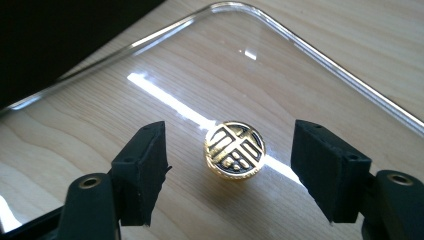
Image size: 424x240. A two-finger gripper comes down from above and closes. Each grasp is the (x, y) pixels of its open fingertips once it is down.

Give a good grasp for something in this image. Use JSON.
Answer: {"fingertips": [[188, 142], [274, 177]]}

